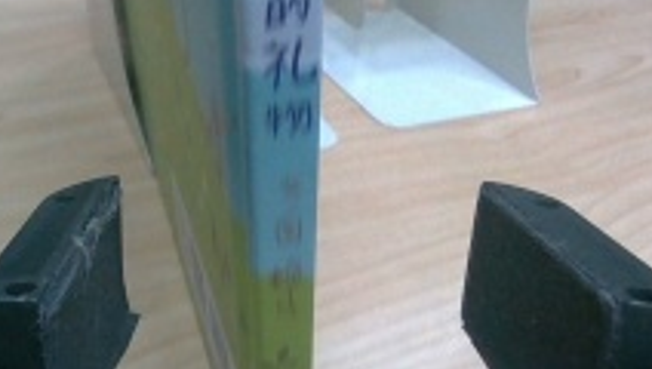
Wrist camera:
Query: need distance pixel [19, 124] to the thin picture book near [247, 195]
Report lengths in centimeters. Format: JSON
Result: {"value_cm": 23.5}
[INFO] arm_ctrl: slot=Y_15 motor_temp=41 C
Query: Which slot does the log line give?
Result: The log line gives slot Y_15.
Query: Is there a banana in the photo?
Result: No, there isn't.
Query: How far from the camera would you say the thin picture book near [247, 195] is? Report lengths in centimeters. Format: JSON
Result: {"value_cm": 8.6}
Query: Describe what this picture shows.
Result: A thin blue and green book with Chinese characters on its spine stands upright on a wood-grain surface between two black gripper jaws, with a pale bent sheet-like stand behind it.
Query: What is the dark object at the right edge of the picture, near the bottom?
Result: It is one of the gripper's black jaws.
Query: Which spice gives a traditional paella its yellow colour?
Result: Saffron.
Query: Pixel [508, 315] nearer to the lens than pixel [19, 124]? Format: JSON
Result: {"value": true}
